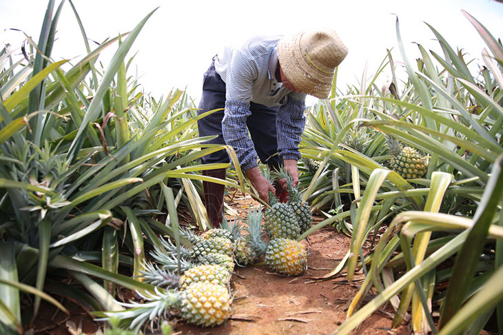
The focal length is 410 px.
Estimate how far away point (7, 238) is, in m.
1.310
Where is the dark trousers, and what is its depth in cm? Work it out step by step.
Pixel: (254, 122)
Opposite edges: (202, 96), (279, 159)
Span in pixels = sqrt((279 - 202)^2 + (159 - 96)^2) = 99 px
Physical span ≈ 55.7 cm
Distance = focal length * physical span / span in pixels = 410 * 55.7 / 99 = 230.7 cm
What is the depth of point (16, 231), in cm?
130.5
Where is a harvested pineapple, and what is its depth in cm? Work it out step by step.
Pixel: (185, 300)
Opposite edges: (103, 314), (230, 300)
Span in pixels = sqrt((230 - 103)^2 + (314 - 300)^2) = 128 px
Physical span ≈ 39.6 cm
Distance = focal length * physical span / span in pixels = 410 * 39.6 / 128 = 126.8 cm
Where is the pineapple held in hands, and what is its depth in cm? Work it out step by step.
Pixel: (297, 202)
Opposite edges: (282, 169), (307, 229)
Span in pixels = sqrt((307 - 282)^2 + (229 - 169)^2) = 65 px
Physical span ≈ 28.9 cm
Distance = focal length * physical span / span in pixels = 410 * 28.9 / 65 = 182.3 cm
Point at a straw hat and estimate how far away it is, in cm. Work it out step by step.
Pixel: (311, 60)
Opposite edges: (303, 92), (319, 30)
Span in pixels = sqrt((319 - 303)^2 + (92 - 30)^2) = 64 px
Physical span ≈ 26.5 cm
Distance = focal length * physical span / span in pixels = 410 * 26.5 / 64 = 169.8 cm
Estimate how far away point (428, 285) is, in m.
1.280
